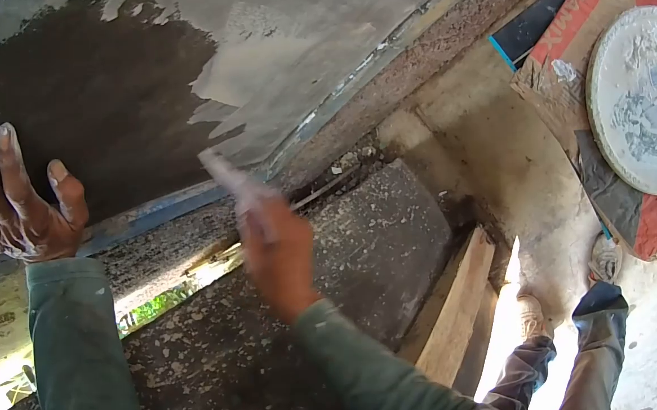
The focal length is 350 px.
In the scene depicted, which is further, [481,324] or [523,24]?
[481,324]

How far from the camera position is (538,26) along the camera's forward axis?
419mm

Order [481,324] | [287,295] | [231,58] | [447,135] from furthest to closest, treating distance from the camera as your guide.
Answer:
[447,135] > [481,324] > [287,295] > [231,58]

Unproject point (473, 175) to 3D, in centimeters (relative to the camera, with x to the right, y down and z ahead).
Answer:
(41.0, -8.0, 92.3)

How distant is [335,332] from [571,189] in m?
0.80

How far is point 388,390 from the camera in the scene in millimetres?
314

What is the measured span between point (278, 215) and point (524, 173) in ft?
2.51

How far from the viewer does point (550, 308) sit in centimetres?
89.5

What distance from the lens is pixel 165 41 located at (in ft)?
0.62

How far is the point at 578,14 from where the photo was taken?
1.190 ft

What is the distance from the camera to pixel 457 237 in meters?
0.92

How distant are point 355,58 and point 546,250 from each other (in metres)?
0.80

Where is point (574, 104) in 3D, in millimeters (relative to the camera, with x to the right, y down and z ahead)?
(384, -150, 426)

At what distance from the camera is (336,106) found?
1.792ft

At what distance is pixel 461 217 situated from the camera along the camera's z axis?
960 mm

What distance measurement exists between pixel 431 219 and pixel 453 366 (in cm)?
47.3

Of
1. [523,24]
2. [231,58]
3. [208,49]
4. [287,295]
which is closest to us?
[208,49]

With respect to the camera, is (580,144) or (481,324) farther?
(481,324)

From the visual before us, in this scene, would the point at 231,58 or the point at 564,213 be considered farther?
the point at 564,213

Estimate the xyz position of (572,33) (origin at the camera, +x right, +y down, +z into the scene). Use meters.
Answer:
(0.374, -0.254, 0.383)

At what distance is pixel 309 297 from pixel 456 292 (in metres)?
0.42

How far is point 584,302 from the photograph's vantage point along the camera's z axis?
2.395ft

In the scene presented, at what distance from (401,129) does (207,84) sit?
0.78 metres
